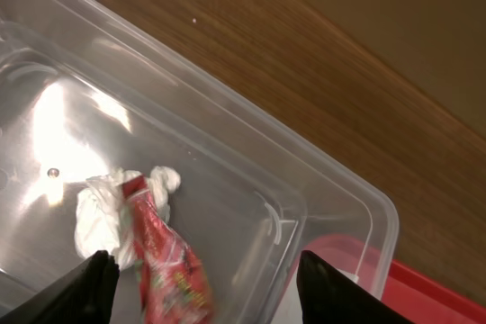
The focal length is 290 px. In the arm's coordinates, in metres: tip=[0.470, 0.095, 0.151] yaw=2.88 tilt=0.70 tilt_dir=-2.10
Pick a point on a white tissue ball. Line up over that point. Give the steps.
White tissue ball: at (103, 220)
Spot straight below the gripper: (171, 245)
Offset right in the image ≈ -0.047 m
Offset up in the image ≈ 0.016 m
Image right, in the arm's axes = (cos(yaw), sin(yaw)) = (cos(2.88), sin(2.88)) = (-0.966, 0.259)
Image up, in the arm's axes = (-sin(yaw), cos(yaw)) = (-0.259, -0.966)
Move = offset right * image right + offset up * image up = -0.047 * (-0.966, 0.259) + 0.016 * (-0.259, -0.966) = (0.041, -0.028) m
Goal = tip + move = (0.470, 0.095) + (0.041, -0.028) = (0.511, 0.067) m
Distance to move = sqrt(0.041^2 + (-0.028)^2) = 0.050 m
Lined up before moving (within 0.02 m)? 0.050 >= 0.02, so no
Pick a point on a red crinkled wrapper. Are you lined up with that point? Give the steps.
Red crinkled wrapper: at (166, 265)
Spot straight below the gripper: (171, 245)
Offset right in the image ≈ -0.003 m
Offset up in the image ≈ -0.012 m
Image right, in the arm's axes = (cos(yaw), sin(yaw)) = (cos(2.88), sin(2.88)) = (-0.966, 0.259)
Image up, in the arm's axes = (-sin(yaw), cos(yaw)) = (-0.259, -0.966)
Move = offset right * image right + offset up * image up = -0.003 * (-0.966, 0.259) + (-0.012) * (-0.259, -0.966) = (0.006, 0.011) m
Goal = tip + move = (0.470, 0.095) + (0.006, 0.011) = (0.476, 0.106) m
Distance to move = sqrt(0.006^2 + 0.011^2) = 0.013 m
Lined up (within 0.02 m)? 0.013 < 0.02, so yes
